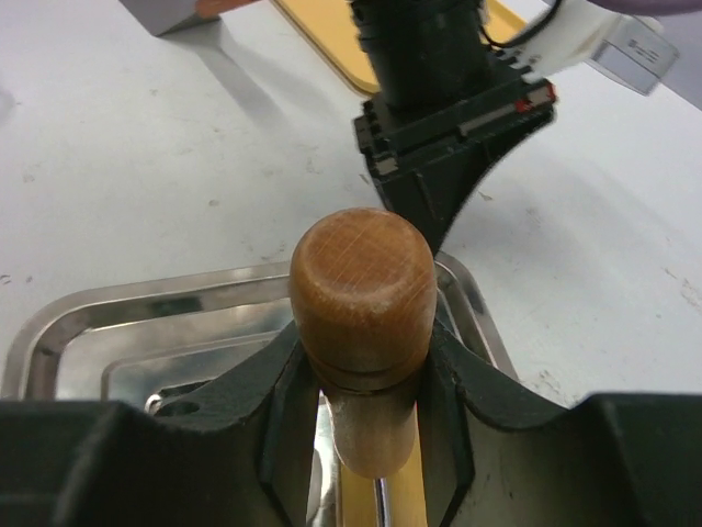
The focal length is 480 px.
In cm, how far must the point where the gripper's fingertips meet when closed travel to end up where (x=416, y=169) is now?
12.0

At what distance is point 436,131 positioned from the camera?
22.6cm

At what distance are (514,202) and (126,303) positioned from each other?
275 millimetres

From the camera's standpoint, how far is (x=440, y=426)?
0.307 ft

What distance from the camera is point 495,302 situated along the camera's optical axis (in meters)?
0.303

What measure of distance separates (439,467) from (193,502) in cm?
5.9

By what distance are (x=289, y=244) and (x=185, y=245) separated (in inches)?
2.58

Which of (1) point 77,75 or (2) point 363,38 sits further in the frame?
(1) point 77,75

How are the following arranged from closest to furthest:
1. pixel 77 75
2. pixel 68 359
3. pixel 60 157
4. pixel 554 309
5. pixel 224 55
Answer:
pixel 68 359 < pixel 554 309 < pixel 60 157 < pixel 77 75 < pixel 224 55

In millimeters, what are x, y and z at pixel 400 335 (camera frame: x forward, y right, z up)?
(81, 9, -12)

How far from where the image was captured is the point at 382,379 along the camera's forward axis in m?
0.093

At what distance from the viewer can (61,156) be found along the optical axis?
35.0 cm

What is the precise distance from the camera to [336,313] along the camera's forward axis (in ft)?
0.256

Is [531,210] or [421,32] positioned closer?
[421,32]

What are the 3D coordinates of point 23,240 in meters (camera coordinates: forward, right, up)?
(0.305, -0.204, 0.014)

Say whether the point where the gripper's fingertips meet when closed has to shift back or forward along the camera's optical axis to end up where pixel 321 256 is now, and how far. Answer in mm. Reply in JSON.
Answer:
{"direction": "back", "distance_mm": 67}

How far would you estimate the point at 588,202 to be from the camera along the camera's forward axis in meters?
0.363

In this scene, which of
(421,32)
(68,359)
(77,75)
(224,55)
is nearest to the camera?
(421,32)

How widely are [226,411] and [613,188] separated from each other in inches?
15.35

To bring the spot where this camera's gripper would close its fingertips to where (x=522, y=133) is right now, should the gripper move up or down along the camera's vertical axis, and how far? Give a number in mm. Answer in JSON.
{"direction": "up", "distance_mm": 85}

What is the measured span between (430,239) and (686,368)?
0.587 feet

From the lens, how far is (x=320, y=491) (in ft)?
0.753

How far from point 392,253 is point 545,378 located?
230 mm

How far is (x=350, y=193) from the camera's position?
349 millimetres

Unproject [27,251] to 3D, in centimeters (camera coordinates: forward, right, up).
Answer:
(30.1, -19.8, 0.7)

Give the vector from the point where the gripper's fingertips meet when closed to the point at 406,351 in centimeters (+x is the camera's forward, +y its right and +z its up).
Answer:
(-6.2, 0.5, 0.2)
